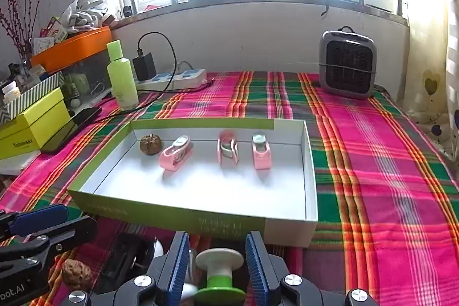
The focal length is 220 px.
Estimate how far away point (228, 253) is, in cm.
14.2
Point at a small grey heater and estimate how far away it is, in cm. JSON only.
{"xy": [346, 54], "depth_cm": 31.3}
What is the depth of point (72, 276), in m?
0.14
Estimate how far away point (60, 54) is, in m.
0.45
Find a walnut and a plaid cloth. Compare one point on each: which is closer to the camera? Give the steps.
Walnut: at (151, 144), depth ≈ 27.7 cm
Plaid cloth: at (399, 232), depth ≈ 15.2 cm
Comparison: 15.2 < 27.7
Closer to the camera: plaid cloth
